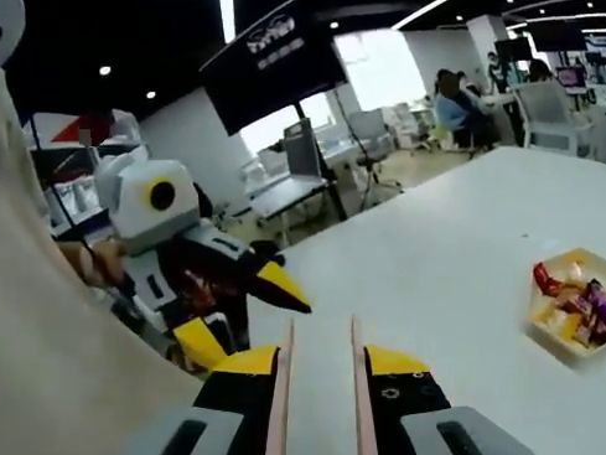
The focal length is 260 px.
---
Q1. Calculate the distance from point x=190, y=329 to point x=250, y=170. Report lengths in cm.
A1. about 263 cm

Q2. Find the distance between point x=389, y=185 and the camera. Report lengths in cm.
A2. about 290 cm

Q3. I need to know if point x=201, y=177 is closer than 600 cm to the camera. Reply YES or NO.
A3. YES

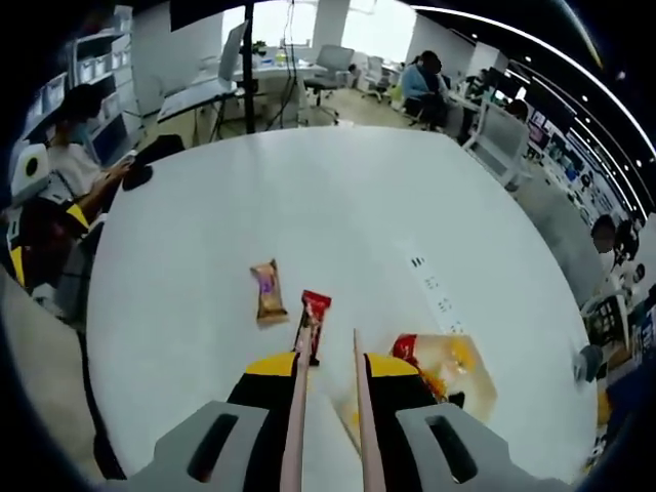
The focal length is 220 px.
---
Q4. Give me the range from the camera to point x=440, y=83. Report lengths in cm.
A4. about 156 cm

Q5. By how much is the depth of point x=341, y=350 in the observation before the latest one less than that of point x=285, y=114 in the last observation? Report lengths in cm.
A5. 169 cm

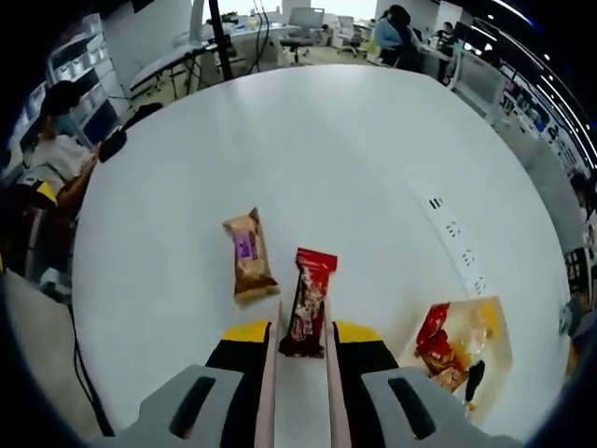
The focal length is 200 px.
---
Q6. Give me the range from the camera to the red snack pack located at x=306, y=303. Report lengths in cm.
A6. about 15 cm

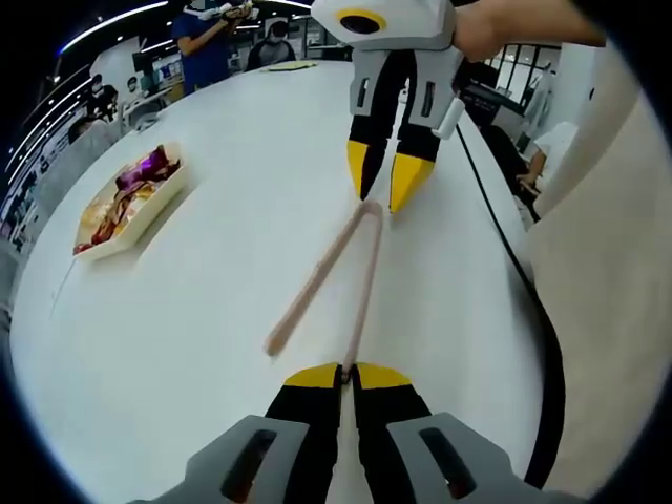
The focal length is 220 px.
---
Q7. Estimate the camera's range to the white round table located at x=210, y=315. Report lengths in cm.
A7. about 13 cm

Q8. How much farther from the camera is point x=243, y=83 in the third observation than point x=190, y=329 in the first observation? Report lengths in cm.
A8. 19 cm

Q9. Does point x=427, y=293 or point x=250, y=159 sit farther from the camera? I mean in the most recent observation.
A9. point x=250, y=159

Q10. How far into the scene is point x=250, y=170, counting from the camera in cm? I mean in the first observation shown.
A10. about 266 cm

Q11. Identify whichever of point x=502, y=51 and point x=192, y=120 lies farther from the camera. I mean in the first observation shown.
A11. point x=192, y=120

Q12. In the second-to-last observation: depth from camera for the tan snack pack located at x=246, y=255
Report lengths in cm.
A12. about 17 cm

